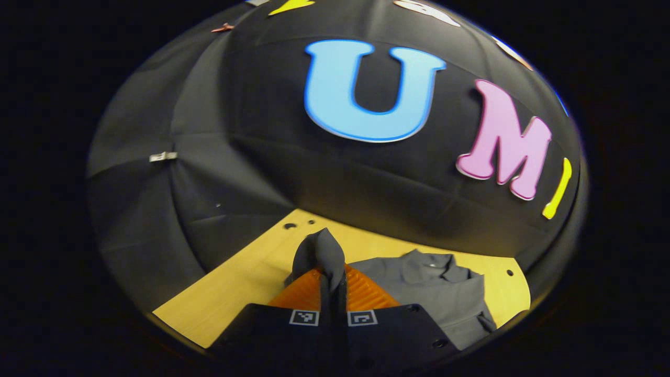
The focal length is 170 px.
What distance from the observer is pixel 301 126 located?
39.8 centimetres

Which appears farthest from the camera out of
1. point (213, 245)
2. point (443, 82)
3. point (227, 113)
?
point (213, 245)

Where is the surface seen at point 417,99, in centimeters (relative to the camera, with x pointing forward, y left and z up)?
(27.4, -17.7, 22.7)

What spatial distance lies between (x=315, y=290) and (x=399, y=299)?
32.6 centimetres

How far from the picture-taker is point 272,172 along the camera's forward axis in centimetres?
52.8

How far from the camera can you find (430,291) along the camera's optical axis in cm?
30.4

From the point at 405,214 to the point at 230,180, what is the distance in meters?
0.60

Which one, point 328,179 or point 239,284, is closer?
point 239,284

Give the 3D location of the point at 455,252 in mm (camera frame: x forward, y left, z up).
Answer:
(458, -440, -247)

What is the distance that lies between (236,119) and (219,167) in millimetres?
206

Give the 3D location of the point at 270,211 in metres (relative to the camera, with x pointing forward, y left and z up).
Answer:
(0.619, 0.250, -0.084)

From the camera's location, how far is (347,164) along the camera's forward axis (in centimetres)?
42.1

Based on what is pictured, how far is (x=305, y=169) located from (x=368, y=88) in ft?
1.00

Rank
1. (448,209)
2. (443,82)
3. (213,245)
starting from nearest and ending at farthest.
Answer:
1. (443,82)
2. (448,209)
3. (213,245)

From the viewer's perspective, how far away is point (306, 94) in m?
0.34

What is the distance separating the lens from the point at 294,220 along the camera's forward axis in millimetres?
570

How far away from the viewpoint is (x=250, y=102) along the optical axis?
15.64 inches

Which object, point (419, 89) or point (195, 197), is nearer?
point (419, 89)

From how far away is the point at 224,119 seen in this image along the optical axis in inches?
17.47

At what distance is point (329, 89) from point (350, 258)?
49.6 centimetres

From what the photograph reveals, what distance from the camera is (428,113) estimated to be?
28.3 cm

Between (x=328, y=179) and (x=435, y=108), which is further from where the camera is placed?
(x=328, y=179)

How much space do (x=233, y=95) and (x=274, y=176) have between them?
368 millimetres
